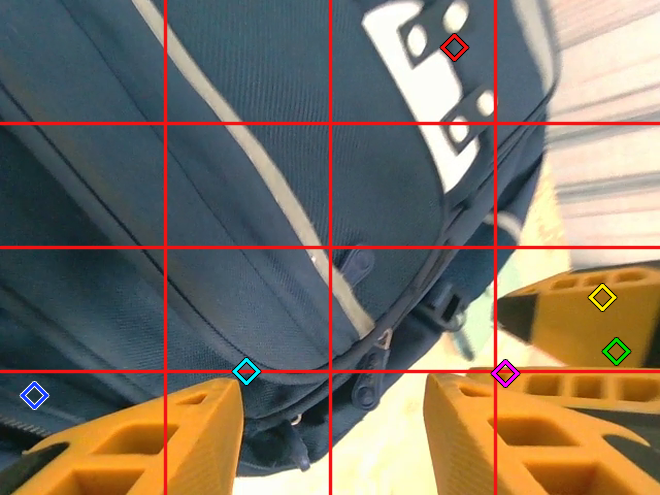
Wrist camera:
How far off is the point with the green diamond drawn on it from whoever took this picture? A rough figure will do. about 17cm
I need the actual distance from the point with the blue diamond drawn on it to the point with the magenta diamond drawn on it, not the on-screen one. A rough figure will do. about 14cm
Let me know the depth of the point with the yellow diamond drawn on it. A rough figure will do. about 16cm
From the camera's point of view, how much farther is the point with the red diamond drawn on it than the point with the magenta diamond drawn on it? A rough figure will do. about 10cm
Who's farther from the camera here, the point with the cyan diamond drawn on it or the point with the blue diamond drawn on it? the point with the cyan diamond drawn on it
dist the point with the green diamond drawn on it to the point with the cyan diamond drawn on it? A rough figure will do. about 15cm
